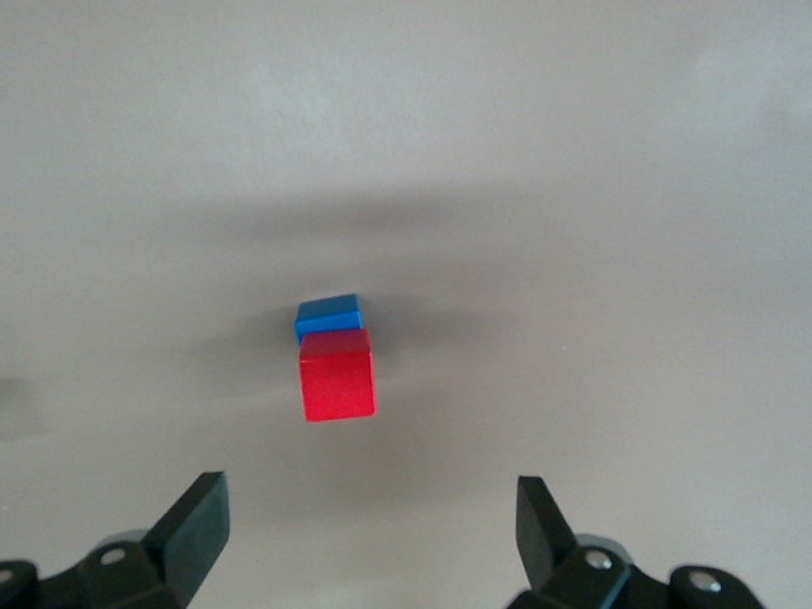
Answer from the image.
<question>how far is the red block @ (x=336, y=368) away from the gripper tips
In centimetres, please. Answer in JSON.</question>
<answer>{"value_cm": 16.9}</answer>
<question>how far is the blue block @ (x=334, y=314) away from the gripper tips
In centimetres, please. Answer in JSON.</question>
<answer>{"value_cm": 22.3}</answer>
